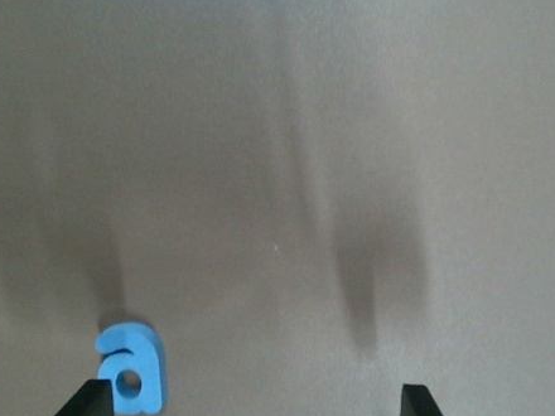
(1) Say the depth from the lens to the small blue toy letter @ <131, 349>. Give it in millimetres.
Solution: I'd estimate 180 mm.
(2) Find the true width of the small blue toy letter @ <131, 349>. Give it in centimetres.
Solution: That'd be about 2.5 cm.
